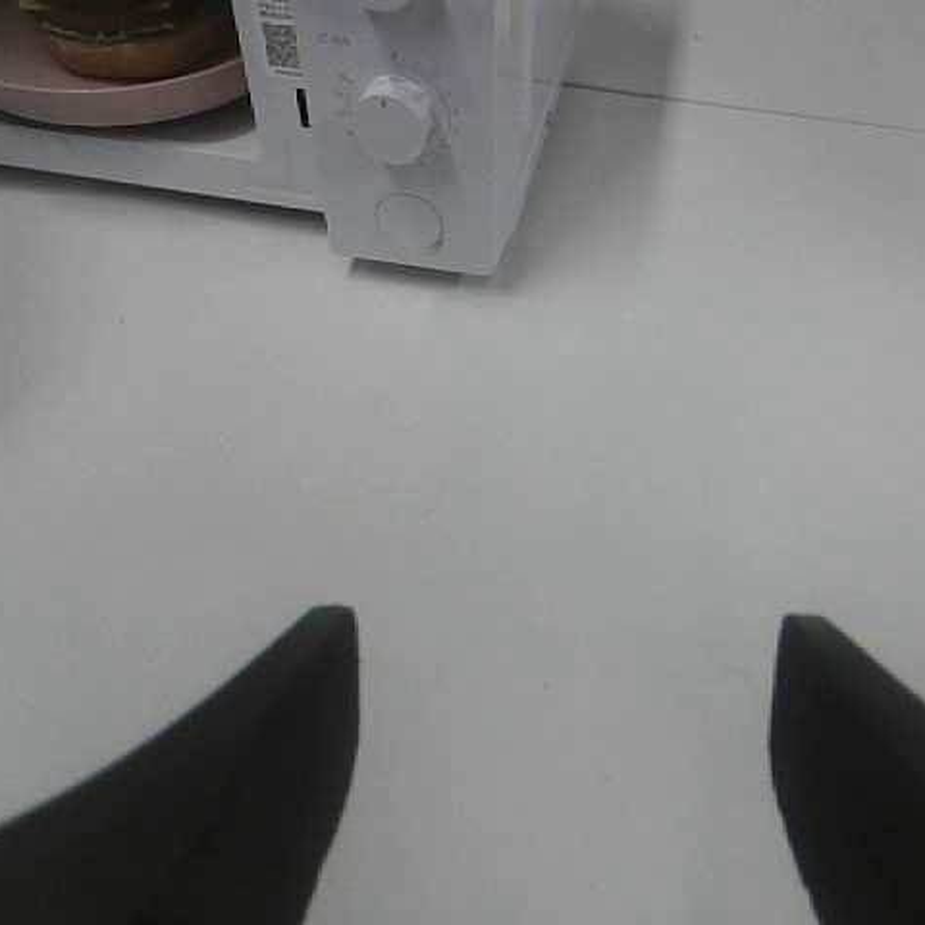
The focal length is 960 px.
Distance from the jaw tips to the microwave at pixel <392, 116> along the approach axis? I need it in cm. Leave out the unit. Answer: 35.4
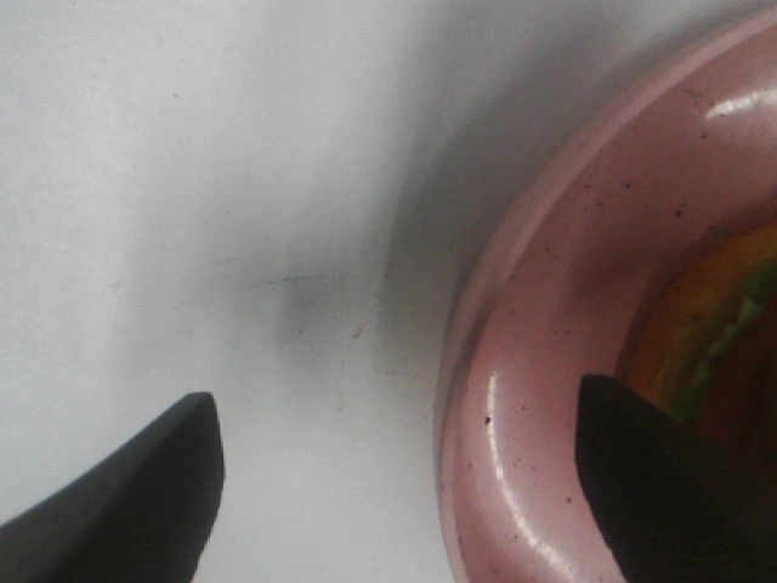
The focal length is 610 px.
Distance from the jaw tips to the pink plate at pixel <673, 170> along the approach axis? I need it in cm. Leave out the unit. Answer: 3.8
